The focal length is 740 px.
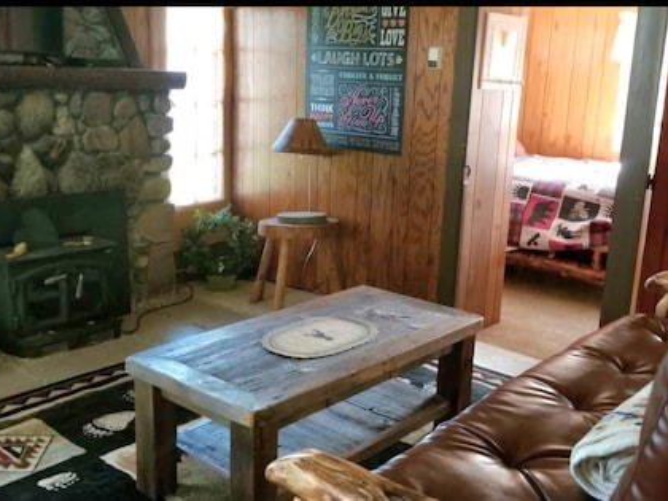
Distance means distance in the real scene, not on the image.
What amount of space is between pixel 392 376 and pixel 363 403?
12.4 inches

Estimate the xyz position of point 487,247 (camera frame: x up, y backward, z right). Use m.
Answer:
(0.02, -4.10, 0.85)

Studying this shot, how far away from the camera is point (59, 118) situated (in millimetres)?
3739

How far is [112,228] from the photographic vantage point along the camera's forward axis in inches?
159

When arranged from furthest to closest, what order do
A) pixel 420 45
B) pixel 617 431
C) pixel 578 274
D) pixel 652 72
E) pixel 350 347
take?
pixel 578 274 > pixel 420 45 > pixel 652 72 > pixel 350 347 > pixel 617 431

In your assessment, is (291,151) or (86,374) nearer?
(86,374)

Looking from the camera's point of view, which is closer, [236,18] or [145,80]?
[145,80]

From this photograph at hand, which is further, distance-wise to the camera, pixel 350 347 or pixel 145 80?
pixel 145 80

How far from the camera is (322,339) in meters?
2.37

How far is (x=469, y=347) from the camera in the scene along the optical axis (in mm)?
2691

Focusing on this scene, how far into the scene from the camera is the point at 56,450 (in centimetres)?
256

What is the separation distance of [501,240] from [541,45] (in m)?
3.02

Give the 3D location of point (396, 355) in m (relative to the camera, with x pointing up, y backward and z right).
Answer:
(-0.33, -2.30, 0.19)

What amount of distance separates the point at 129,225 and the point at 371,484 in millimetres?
3149

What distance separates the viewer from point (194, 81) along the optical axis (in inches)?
182

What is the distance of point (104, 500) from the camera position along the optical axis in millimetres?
2276

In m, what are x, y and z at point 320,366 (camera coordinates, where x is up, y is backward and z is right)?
(-0.34, -2.17, -0.04)

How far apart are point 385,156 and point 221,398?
2444 millimetres

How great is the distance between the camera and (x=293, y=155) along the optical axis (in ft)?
15.1

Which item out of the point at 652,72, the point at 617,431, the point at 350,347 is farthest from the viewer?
the point at 652,72

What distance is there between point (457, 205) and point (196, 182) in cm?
181

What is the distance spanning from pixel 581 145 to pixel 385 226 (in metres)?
2.92

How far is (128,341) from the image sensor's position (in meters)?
3.71
